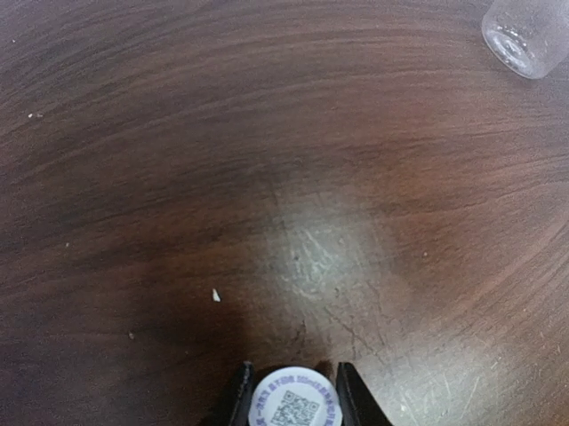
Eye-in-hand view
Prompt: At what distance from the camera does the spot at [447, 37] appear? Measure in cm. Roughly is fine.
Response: 16

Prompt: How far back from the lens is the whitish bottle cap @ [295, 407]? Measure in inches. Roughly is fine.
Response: 3

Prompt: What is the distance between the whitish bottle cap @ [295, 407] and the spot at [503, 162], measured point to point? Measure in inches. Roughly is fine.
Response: 6

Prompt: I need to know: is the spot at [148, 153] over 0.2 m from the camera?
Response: no

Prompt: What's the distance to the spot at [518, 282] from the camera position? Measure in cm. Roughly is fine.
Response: 12

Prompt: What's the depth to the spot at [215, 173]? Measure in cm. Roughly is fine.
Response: 12

